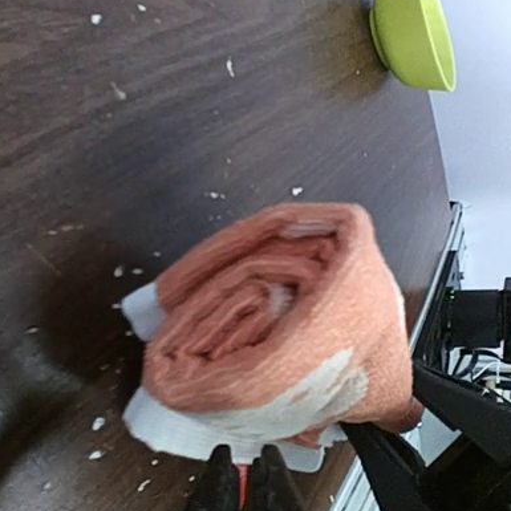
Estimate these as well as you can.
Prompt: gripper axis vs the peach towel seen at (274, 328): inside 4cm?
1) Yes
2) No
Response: 1

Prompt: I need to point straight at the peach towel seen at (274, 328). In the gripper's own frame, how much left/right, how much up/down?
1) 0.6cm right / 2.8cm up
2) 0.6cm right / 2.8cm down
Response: 1

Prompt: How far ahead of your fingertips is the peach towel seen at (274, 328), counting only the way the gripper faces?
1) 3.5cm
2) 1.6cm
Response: 2

